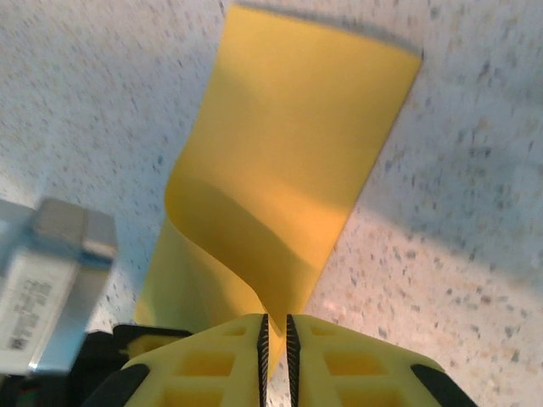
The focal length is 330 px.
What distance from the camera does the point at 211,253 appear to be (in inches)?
6.93

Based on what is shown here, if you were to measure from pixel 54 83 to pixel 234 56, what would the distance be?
0.514 feet

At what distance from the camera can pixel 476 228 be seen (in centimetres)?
11.8

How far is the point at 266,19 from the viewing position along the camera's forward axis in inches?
5.95

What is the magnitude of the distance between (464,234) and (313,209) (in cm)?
5.9

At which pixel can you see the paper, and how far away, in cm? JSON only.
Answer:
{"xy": [297, 144], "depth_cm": 14.8}

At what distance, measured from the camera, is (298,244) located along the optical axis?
15.1cm

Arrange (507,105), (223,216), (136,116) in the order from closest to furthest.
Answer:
(507,105) < (223,216) < (136,116)

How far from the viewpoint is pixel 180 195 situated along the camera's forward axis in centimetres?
18.4

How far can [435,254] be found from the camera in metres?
0.125

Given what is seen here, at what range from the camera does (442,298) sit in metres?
0.125

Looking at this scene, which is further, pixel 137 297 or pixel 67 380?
pixel 137 297

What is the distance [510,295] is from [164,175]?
0.170 meters

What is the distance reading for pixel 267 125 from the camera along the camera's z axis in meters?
0.154

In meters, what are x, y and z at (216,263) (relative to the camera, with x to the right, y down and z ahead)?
(-0.029, 0.030, 0.175)

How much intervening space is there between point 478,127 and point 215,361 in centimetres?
11.4

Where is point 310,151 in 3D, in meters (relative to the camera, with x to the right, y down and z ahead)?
(0.016, -0.024, 0.145)

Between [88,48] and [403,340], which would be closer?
[403,340]
